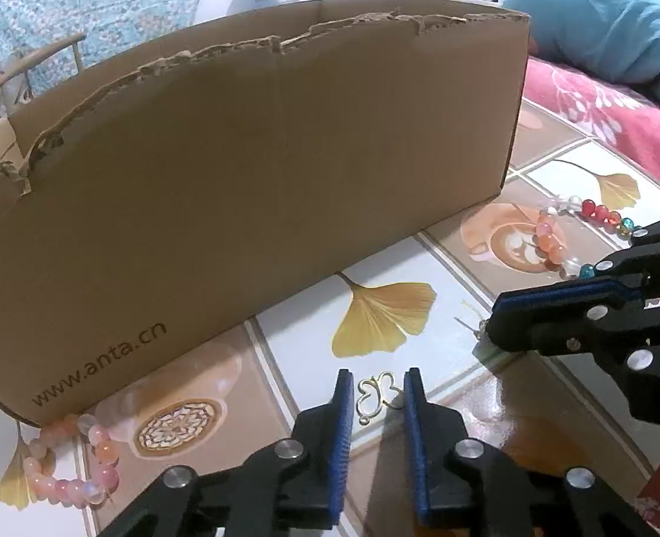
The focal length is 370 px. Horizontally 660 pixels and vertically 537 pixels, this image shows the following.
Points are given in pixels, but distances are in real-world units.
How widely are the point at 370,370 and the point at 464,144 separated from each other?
11.6 centimetres

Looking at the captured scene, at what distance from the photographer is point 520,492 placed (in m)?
0.056

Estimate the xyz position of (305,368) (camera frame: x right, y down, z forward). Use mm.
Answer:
(-10, 39, 138)

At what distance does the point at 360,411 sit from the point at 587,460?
0.284 ft

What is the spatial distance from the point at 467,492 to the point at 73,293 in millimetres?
125

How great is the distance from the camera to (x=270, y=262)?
145 mm

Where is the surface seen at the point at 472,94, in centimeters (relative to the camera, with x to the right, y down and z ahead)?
(6.2, -8.1, 14.4)

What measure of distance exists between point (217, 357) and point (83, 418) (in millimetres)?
72

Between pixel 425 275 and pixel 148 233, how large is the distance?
12.0 centimetres

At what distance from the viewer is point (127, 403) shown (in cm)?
13.3

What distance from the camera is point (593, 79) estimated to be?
13.42 inches

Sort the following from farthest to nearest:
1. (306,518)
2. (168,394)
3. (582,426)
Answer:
(168,394) > (582,426) > (306,518)

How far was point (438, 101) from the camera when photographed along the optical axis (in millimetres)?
138

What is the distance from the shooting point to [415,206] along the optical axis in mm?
172

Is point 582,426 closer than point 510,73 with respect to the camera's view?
Yes

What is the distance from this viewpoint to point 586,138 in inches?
9.24

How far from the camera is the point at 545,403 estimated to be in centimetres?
11.1

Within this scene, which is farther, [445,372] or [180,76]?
[445,372]

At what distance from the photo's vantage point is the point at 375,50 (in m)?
0.109

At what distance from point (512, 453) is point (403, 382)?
1.91 inches

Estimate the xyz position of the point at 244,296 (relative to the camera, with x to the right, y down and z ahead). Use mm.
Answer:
(-35, 11, 147)

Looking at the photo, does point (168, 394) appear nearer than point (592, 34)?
Yes

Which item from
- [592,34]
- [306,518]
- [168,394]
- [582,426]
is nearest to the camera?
[306,518]
